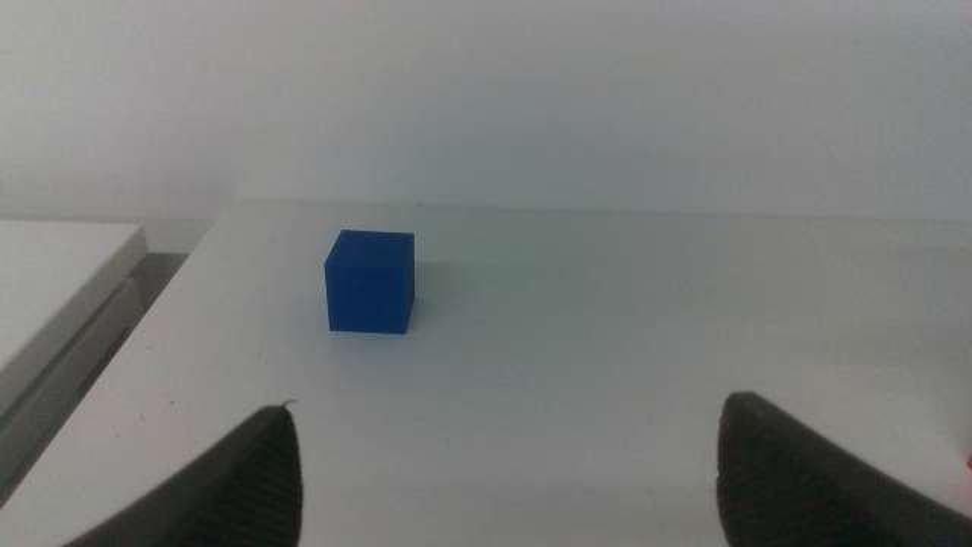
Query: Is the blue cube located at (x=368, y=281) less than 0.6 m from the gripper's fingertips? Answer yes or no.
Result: Yes
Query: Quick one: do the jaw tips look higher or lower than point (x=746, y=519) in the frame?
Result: Higher
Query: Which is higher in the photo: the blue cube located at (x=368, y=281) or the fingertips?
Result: The blue cube located at (x=368, y=281)
